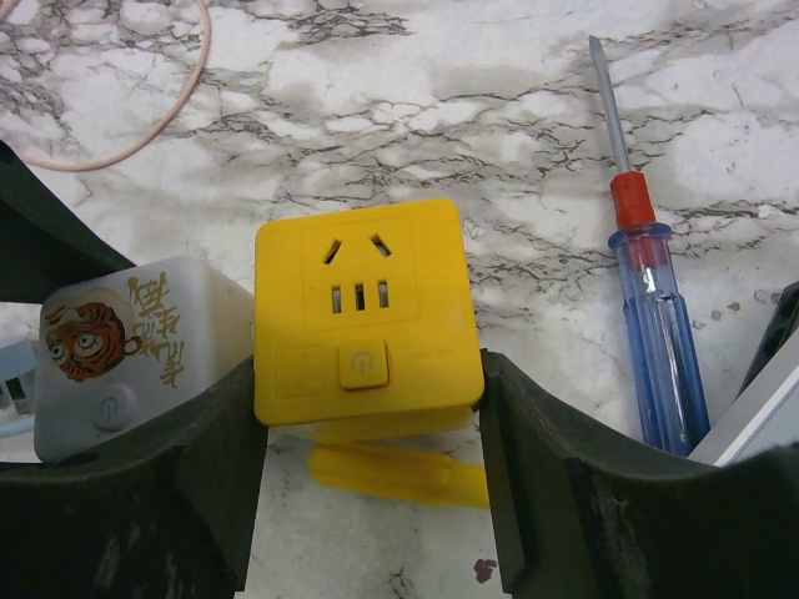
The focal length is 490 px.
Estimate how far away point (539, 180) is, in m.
0.224
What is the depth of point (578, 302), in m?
0.207
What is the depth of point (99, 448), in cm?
8.3
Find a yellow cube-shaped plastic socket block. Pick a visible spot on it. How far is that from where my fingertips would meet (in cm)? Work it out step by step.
Where the fingertips would meet: pixel (384, 367), depth: about 14.9 cm
Yellow cube-shaped plastic socket block: pixel (367, 331), depth: about 12.5 cm
Ahead = object depth - fingertip depth = 12.5 - 14.9 = -2.4 cm
Right of the fingertips: about -0.3 cm
Down from the fingertips: about -1.2 cm
Straight-line distance = sqrt(ahead^2 + right^2 + down^2) = sqrt((-2.4)^2 + (-0.3)^2 + (-1.2)^2) = 2.7 cm
